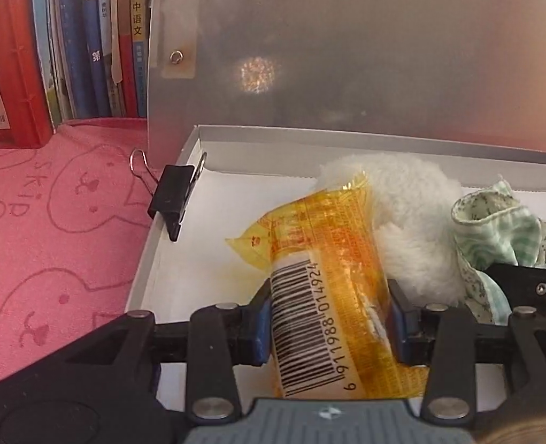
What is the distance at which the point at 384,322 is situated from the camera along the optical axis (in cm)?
11.9

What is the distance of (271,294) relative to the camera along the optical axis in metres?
0.130

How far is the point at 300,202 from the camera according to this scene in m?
0.155

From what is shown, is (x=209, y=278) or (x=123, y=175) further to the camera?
(x=123, y=175)

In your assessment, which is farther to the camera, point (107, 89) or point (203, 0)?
point (107, 89)

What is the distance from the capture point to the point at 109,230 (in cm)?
21.3

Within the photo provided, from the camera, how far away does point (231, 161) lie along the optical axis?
0.237 metres

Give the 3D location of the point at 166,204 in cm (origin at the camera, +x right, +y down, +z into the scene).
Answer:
(-4.9, -0.7, 18.0)

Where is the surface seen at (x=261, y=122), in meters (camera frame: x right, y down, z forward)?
(-0.008, -0.063, 0.249)

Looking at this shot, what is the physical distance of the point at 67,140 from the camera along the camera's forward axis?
0.271 meters

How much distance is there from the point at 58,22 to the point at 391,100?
0.787 ft

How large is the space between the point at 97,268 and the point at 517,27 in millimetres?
300

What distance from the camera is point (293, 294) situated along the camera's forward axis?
12.8cm

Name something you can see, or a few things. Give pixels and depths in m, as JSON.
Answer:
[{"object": "yellow snack packet", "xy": [328, 288], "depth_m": 0.127}, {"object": "white fluffy toy", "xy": [413, 229], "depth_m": 0.172}, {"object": "pink tabletop", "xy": [12, 234], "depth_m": 0.205}, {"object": "black binder clip", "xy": [172, 197], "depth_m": 0.183}]

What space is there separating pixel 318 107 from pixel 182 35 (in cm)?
9.8

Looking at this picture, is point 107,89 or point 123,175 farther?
point 107,89

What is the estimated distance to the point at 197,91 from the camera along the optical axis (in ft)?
0.773

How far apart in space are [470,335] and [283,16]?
20.9cm
